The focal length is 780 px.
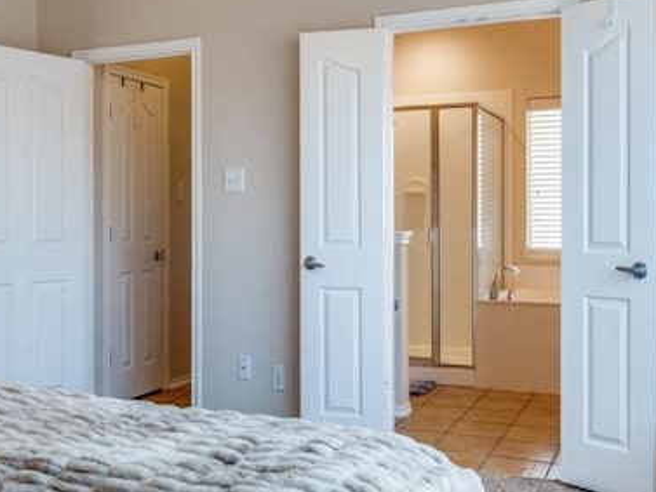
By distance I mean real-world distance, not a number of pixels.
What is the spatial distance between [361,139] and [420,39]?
2.49 meters

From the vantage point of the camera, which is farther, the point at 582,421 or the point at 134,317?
the point at 134,317

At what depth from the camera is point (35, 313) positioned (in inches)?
164

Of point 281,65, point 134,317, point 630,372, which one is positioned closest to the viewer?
point 630,372

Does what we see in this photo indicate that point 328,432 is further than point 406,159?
No

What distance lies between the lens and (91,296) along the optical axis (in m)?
4.53

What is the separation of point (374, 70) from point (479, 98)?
2361mm

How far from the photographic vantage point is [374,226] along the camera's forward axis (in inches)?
144

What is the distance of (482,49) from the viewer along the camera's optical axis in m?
5.75

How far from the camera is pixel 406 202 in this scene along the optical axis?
558 cm

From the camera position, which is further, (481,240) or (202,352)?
(481,240)

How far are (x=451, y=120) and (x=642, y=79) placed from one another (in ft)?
8.05

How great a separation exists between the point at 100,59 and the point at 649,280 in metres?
3.13

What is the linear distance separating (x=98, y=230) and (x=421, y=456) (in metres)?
3.51

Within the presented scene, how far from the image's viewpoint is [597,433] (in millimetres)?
3159

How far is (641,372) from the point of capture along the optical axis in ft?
10.0

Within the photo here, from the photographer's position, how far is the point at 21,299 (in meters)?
4.12

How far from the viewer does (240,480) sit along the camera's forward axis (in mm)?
1303

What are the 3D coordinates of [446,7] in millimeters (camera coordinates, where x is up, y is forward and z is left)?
(1104, 3573, -548)

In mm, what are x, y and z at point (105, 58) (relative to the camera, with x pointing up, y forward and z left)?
(1061, 4386, 1255)

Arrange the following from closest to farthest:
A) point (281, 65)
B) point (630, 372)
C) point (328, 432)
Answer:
point (328, 432)
point (630, 372)
point (281, 65)

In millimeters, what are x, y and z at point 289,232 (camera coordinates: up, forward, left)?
(72, 3946, 193)

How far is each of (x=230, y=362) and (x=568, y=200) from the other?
1.92 meters
